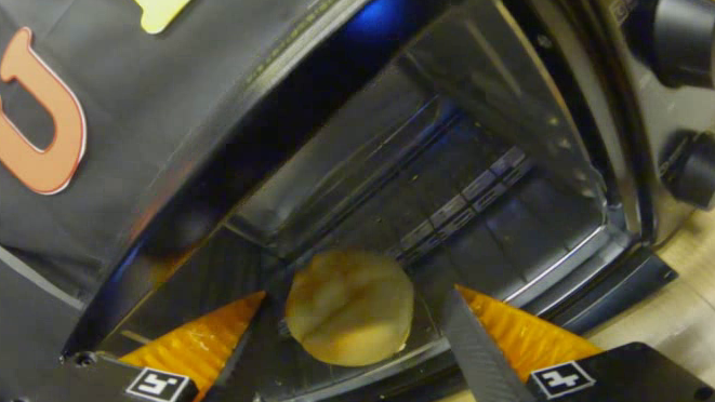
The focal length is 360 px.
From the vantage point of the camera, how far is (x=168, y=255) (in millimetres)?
85

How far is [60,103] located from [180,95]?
25.8cm

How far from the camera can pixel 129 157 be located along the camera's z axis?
49.3cm

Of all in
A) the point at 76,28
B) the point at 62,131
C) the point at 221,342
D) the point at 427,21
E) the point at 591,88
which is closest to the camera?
the point at 427,21

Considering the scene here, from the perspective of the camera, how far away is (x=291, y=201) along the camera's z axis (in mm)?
460

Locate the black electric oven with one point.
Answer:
(477, 120)

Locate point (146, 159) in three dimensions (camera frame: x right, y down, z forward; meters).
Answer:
(-0.355, -0.069, 0.500)

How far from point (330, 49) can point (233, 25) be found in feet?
1.57

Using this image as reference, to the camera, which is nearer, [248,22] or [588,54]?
[588,54]

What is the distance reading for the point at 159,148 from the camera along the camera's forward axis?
0.49m

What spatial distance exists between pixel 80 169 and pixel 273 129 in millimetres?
651

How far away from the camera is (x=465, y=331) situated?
0.12 m

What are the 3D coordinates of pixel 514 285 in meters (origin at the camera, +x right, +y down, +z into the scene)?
(0.094, 0.061, 0.188)

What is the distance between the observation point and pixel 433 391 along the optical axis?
178 mm

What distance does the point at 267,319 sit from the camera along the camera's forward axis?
0.473ft

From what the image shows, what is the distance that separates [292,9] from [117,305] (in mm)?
478

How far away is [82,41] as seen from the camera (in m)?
0.37

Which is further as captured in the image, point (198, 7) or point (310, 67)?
point (198, 7)
